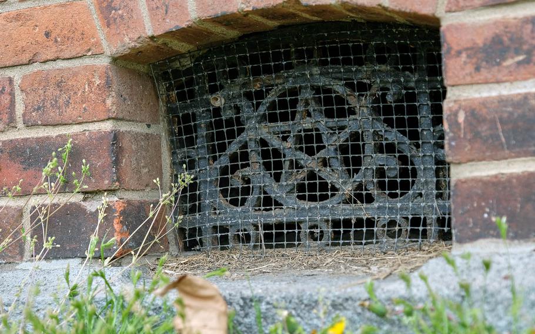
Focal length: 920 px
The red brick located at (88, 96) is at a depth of 38.0 inches.
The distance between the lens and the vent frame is 39.3 inches.
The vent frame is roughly 11.6 inches across.
